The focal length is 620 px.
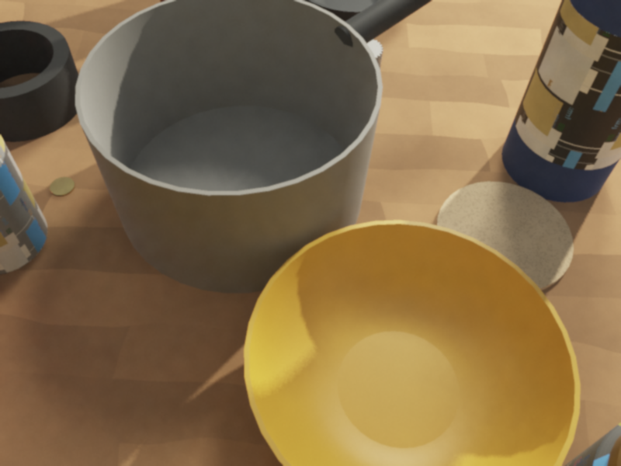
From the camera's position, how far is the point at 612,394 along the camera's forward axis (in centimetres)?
40.8

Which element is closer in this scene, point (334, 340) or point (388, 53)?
point (334, 340)

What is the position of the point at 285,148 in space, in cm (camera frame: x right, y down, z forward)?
(-2.1, -7.1, 52.3)

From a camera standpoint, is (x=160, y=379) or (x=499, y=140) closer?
(x=160, y=379)

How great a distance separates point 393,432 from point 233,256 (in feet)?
0.495

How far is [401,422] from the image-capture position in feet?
1.275

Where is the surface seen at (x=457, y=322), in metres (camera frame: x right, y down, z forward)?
(0.101, 0.061, 0.423)

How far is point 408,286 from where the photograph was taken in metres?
0.433

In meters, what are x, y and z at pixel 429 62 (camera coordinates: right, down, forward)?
(0.116, -0.166, 0.601)

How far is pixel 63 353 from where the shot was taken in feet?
1.358

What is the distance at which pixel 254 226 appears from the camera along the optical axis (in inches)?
14.90

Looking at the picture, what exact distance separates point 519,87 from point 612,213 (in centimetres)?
15.6

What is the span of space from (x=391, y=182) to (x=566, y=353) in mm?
202

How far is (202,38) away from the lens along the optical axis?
1.608ft

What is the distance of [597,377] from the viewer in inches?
16.33

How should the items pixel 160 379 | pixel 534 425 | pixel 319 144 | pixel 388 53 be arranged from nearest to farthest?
pixel 534 425
pixel 160 379
pixel 319 144
pixel 388 53

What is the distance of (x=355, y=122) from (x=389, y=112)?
86mm

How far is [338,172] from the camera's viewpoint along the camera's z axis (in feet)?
1.240

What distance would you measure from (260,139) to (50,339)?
0.754 feet

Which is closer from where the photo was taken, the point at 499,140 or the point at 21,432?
the point at 21,432

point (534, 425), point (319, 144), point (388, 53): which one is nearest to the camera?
point (534, 425)

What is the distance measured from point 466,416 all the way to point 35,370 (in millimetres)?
282

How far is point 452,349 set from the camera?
0.418 metres
